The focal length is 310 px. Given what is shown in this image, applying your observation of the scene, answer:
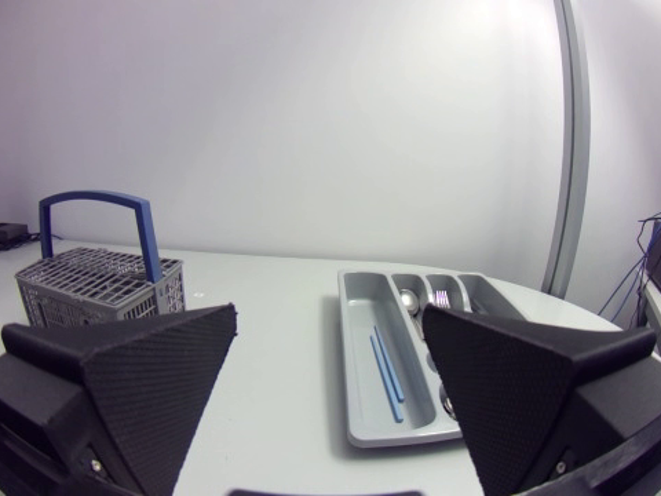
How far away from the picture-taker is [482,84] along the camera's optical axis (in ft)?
2.289

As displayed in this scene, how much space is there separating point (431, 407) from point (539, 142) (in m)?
0.843

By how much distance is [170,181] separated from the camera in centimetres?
76.5

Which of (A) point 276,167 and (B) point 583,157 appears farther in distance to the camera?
(A) point 276,167

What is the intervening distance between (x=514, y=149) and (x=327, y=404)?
0.818m

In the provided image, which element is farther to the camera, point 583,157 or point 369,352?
point 583,157

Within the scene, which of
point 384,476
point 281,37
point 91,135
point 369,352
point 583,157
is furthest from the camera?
point 91,135

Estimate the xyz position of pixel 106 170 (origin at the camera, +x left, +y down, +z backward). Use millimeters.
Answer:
(676, -225, -748)

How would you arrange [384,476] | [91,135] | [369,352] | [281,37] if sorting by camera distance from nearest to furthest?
[384,476], [369,352], [281,37], [91,135]

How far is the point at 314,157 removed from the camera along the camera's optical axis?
2.484 ft

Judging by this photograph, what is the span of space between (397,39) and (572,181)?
55.6 centimetres

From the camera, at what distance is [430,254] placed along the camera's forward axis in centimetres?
83.5

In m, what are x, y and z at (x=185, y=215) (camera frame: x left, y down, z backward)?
(0.399, -0.085, -0.793)

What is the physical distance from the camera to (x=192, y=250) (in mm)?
827

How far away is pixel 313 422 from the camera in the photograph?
28.4 cm

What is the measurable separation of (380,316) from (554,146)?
30.22 inches

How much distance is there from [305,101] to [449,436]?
740mm

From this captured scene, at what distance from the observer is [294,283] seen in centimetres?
64.6

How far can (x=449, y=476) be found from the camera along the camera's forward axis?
0.690 ft

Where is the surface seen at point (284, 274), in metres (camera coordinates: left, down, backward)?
(0.102, 0.060, -0.685)

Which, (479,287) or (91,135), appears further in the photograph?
(91,135)

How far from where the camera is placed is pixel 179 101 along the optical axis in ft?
2.302

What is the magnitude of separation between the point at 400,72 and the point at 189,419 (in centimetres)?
82.2
